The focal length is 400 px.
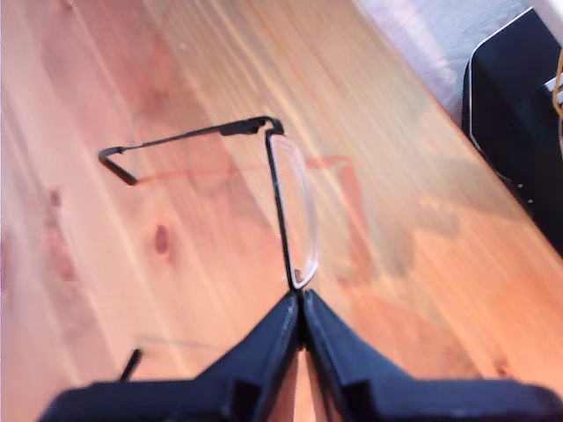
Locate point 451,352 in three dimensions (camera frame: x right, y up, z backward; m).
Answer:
(0.061, -0.051, -0.148)

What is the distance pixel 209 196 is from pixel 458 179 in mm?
118

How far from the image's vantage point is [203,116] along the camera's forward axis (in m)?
0.205

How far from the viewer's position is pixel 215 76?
0.201 m

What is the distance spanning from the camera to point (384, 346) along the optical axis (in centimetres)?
16.0

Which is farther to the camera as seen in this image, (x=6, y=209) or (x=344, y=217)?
(x=6, y=209)

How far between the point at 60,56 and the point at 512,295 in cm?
29.3

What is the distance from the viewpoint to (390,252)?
6.23 inches

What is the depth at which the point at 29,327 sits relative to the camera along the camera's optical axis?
289mm

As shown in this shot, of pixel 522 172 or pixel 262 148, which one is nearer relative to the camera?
pixel 262 148

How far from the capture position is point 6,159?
301 mm

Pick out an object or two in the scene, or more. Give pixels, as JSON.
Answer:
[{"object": "glasses", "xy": [279, 203]}]

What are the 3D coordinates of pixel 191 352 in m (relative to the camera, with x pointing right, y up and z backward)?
(-0.051, -0.073, -0.212)

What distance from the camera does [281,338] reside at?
0.318 feet

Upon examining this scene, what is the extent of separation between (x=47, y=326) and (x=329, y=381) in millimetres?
264

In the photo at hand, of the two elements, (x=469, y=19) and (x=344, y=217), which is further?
(x=469, y=19)

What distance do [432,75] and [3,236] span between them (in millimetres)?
824

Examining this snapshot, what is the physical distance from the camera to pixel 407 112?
154 millimetres
